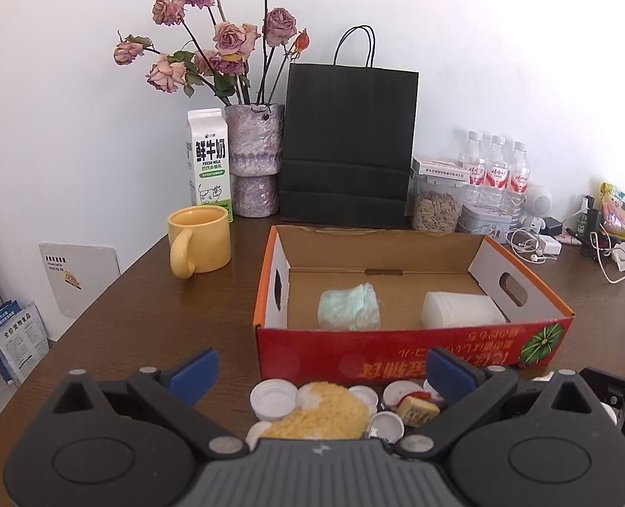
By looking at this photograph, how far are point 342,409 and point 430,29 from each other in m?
0.759

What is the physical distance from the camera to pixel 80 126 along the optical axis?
0.732 meters

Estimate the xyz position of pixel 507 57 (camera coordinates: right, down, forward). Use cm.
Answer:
(45.6, -47.6, 56.9)

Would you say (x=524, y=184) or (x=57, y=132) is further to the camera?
(x=57, y=132)

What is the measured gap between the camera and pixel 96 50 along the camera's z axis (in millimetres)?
633

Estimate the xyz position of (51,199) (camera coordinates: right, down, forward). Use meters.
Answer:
(-0.894, -0.197, 0.839)

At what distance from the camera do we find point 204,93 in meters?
0.685

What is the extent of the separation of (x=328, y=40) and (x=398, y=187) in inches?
14.56

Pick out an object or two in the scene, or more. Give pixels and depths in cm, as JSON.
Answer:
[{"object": "milk carton", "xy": [208, 163], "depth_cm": 58.7}, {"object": "white plastic container", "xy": [459, 310], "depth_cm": 31.7}, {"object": "small printed cube", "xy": [418, 410], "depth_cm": 22.6}, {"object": "yellow mug", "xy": [199, 242], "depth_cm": 44.1}, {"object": "pale green packet", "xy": [348, 306], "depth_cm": 30.9}, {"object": "seed jar", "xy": [435, 202], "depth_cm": 62.5}]

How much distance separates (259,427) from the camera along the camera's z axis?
0.603 ft

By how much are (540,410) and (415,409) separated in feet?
0.607

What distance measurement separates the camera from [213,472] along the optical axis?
1.88 inches

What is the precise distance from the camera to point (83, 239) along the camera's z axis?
890 millimetres

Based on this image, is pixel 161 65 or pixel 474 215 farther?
pixel 474 215

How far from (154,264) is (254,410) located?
34.1 centimetres

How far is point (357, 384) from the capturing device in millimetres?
276

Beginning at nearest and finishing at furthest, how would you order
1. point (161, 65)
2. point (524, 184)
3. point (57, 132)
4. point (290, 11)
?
point (161, 65), point (290, 11), point (524, 184), point (57, 132)

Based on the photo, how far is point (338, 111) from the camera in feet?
1.927
